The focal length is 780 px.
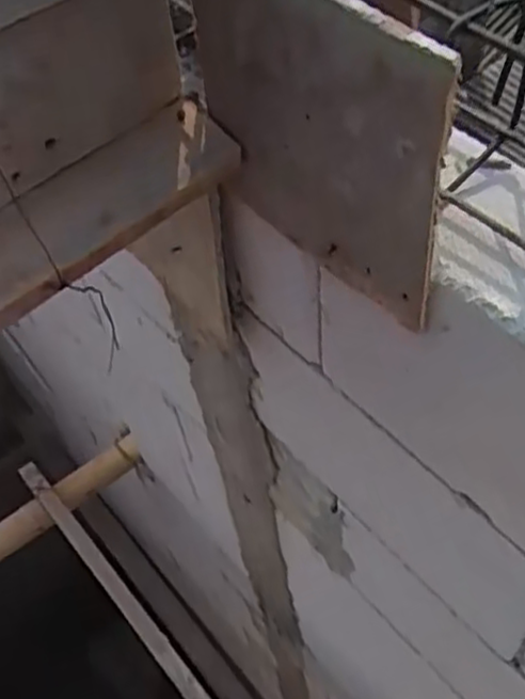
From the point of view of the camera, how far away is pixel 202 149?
1.611 feet

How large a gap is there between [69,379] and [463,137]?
170.2cm

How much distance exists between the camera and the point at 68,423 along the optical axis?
218.0cm

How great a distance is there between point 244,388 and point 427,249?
0.415 meters

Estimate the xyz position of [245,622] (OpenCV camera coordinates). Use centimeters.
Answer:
(-4.6, 76.7, 217.7)

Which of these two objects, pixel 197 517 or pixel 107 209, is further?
pixel 197 517

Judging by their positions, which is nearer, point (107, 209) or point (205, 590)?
point (107, 209)

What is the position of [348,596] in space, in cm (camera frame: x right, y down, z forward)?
(14.6, 41.8, 131.1)

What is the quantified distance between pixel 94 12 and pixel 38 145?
80 millimetres

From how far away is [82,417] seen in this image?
2.134m

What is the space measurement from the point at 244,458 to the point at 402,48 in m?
0.672

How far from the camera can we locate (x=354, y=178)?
42.8cm

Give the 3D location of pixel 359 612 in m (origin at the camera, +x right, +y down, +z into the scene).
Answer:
(0.167, 0.453, 1.334)

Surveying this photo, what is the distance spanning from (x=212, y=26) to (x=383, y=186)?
147 mm

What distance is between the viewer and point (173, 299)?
2.565 ft

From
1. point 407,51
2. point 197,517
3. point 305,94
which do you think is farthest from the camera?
point 197,517

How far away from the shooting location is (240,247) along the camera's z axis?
23.51 inches

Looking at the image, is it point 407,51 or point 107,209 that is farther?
point 107,209

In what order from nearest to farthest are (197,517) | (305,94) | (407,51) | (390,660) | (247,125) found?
(407,51)
(305,94)
(247,125)
(390,660)
(197,517)

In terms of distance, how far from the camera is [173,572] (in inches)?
90.78

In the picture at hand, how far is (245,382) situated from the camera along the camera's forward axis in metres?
0.780

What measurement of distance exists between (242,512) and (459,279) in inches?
29.66

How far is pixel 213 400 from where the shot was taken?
901 millimetres
